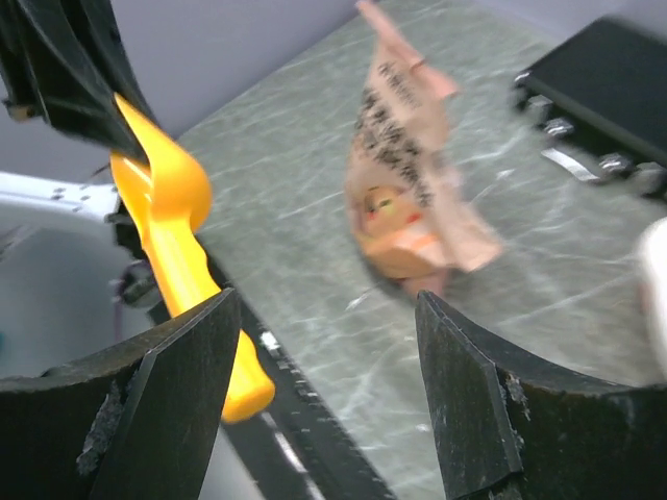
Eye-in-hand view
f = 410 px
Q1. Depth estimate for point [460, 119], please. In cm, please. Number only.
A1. 69.3

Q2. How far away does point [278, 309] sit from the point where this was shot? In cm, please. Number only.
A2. 58.1

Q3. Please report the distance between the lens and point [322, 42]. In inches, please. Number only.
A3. 34.2

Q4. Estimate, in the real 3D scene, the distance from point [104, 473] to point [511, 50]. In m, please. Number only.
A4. 0.870

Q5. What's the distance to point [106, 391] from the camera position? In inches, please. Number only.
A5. 2.6

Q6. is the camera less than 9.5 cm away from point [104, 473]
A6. yes

